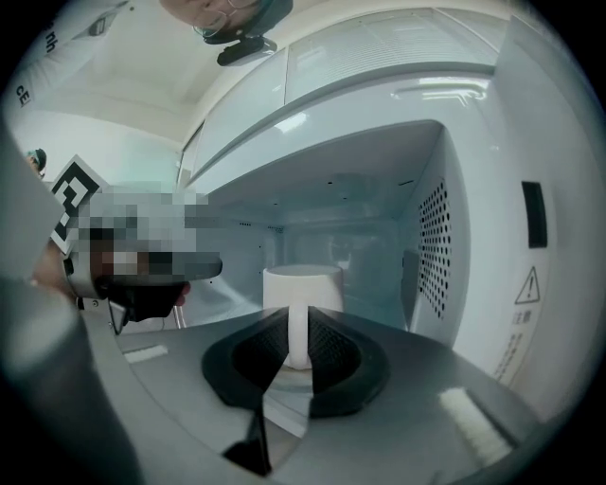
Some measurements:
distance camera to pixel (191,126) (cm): 153.5
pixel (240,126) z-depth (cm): 77.0
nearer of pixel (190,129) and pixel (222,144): pixel (222,144)
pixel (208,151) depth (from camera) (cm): 103.6
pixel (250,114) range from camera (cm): 73.1
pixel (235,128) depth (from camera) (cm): 81.0
